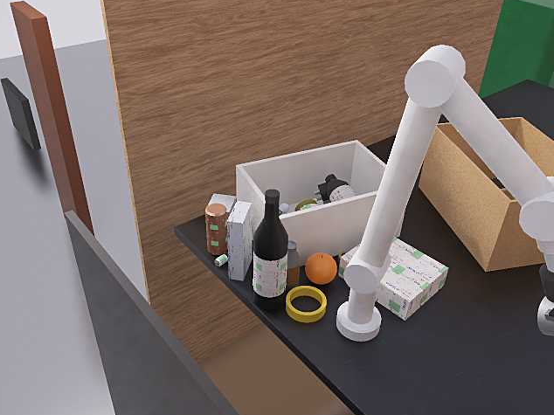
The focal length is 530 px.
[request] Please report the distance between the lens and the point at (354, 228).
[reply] 4.4 feet.
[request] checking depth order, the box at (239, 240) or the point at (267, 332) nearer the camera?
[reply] The box at (239, 240).
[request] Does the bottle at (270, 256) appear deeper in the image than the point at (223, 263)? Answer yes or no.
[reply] No.
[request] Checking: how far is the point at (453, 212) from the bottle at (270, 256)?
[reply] 2.0 feet.
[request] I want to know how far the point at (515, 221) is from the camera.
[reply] 4.1 feet.
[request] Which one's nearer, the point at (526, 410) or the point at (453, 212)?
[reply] The point at (526, 410).
